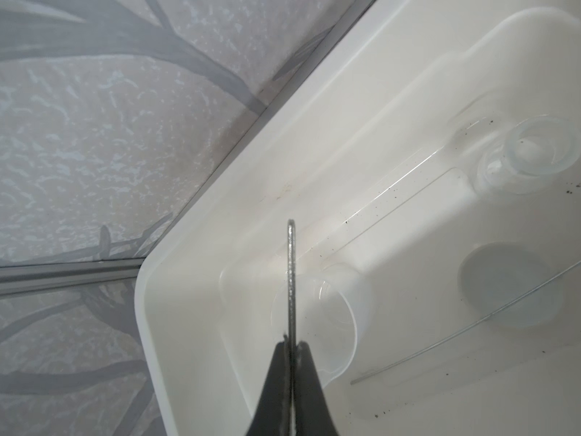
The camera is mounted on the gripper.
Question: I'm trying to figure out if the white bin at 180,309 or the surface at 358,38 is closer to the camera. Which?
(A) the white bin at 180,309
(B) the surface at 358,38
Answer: B

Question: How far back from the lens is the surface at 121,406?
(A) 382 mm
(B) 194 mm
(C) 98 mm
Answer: A

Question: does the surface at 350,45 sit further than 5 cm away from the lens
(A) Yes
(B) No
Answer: A

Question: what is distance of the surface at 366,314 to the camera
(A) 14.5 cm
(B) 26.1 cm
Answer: B

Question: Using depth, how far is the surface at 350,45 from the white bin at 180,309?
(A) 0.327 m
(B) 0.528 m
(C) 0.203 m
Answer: C

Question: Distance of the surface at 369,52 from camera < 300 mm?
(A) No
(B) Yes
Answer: B

